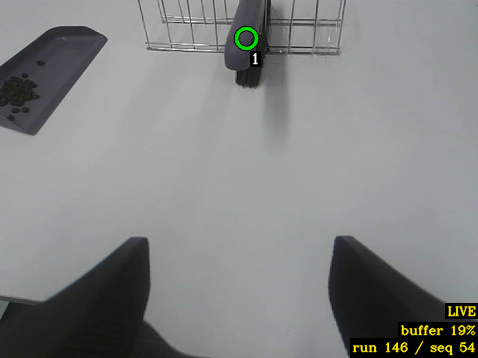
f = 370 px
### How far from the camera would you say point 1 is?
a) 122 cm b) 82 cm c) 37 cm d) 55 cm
c

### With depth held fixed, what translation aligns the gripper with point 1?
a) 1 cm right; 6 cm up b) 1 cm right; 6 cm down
a

